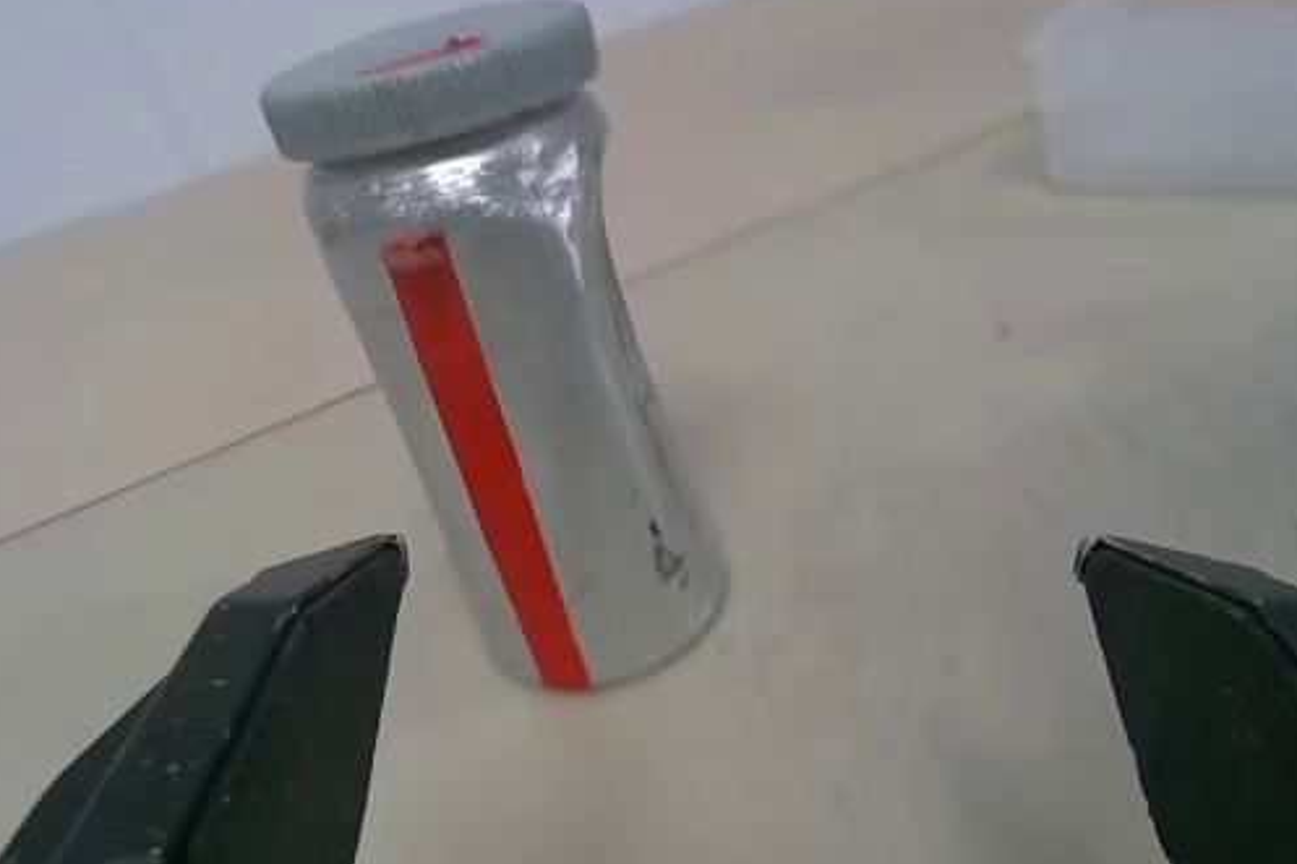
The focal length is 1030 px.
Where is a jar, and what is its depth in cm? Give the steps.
Pixel: (518, 403)
Edge pixels: (412, 21), (621, 683)
Apparent span = sqrt((621 - 412)**2 + (683 - 21)**2) = 694 px
Actual span ~ 12.3 cm
Distance from the camera = focal length * actual span / apparent span = 1030 * 12.3 / 694 = 18.3 cm
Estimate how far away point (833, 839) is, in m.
0.16
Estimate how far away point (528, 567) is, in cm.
18.3
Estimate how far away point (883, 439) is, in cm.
24.3
